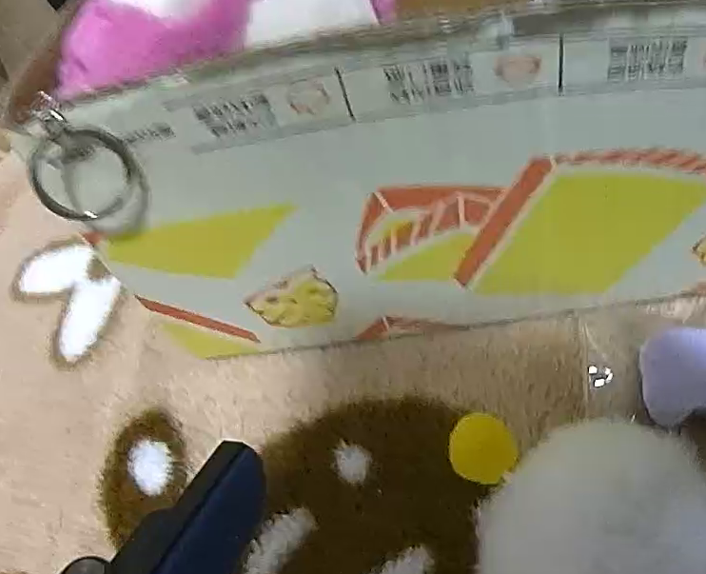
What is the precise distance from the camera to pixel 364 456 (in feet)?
0.56

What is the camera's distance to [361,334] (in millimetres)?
182

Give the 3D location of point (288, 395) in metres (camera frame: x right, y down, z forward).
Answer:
(-0.021, 0.034, 0.185)

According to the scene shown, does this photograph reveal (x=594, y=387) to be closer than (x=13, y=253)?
Yes

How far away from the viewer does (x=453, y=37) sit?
3.68 inches

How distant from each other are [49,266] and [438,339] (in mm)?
194

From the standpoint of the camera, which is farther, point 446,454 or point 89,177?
point 446,454

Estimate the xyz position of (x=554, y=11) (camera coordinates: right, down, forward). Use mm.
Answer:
(32, -47, 87)

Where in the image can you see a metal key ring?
[85,184]

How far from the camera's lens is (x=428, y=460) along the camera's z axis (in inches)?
6.44

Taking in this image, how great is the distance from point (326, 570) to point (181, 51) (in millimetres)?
139

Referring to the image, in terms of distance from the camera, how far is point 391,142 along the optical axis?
0.380ft

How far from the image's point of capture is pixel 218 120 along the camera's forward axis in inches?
4.37

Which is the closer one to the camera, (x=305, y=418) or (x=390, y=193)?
(x=390, y=193)

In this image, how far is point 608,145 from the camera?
0.11 m

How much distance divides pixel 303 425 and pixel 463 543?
6.0cm

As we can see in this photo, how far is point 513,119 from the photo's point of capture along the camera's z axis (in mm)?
109

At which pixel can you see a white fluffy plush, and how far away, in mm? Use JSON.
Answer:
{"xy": [608, 544], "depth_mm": 99}

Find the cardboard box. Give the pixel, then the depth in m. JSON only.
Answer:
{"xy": [513, 191], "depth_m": 0.127}

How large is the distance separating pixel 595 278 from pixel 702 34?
0.08 metres
